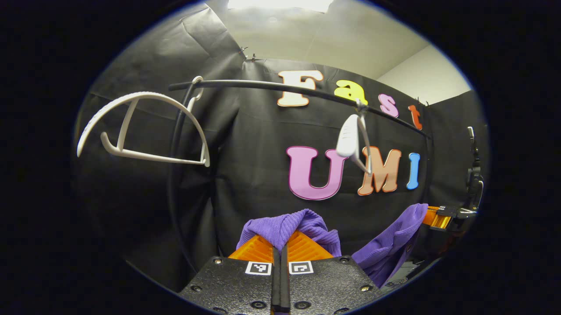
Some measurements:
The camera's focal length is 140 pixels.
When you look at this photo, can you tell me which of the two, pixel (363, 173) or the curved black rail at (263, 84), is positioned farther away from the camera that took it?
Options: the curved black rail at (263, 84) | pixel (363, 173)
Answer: pixel (363, 173)
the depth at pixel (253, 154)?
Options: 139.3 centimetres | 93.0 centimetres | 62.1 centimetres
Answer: 62.1 centimetres
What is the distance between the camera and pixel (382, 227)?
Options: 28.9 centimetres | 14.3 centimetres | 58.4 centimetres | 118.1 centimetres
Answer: 58.4 centimetres
